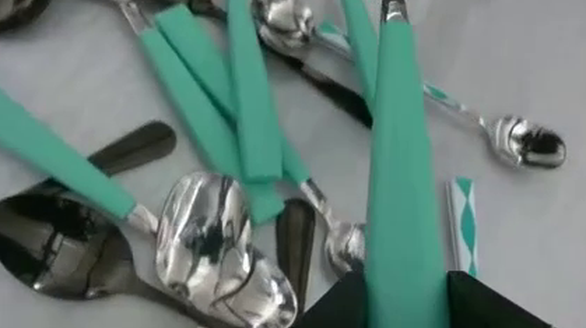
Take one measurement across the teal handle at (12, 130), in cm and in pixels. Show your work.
Physical size ≈ 1.7 cm
Opposite edges: (1, 147), (26, 112)
Size in pixels = √((26 - 1)² + (147 - 112)²) = 43 px
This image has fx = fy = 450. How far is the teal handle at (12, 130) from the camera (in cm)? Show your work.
Depth = focal length × physical size / size in pixels = 450 × 1.7 / 43 = 17.8 cm
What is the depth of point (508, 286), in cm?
26.9
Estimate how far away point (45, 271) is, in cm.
17.3
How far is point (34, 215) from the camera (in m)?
0.18
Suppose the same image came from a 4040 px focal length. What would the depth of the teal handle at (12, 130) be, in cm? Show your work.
Depth = focal length × physical size / size in pixels = 4040 × 1.7 / 43 = 159.7 cm
